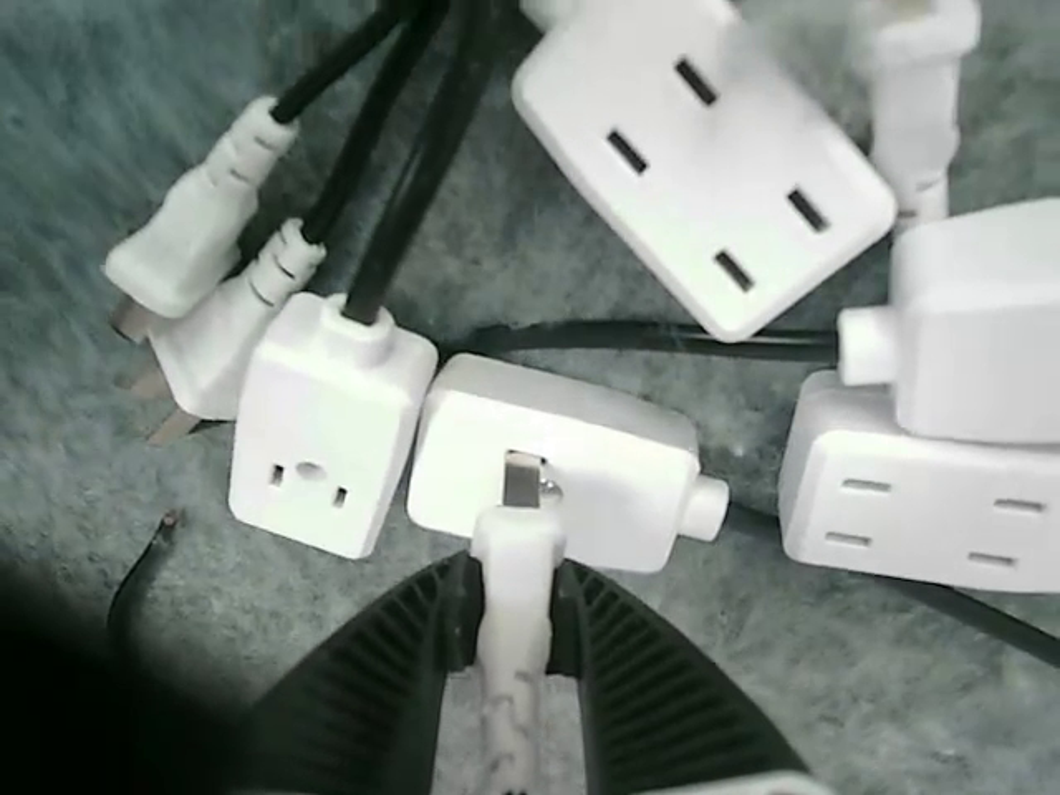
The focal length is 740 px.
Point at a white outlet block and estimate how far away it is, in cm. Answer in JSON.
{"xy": [572, 469], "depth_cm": 14.0}
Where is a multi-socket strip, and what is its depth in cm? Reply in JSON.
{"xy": [704, 158], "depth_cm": 11.1}
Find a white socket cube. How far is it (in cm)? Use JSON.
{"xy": [323, 434], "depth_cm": 13.8}
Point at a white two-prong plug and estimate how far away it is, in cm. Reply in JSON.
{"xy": [510, 618], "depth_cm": 11.6}
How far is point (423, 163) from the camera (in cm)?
11.6
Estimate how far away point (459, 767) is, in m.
0.237
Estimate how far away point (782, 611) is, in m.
0.165
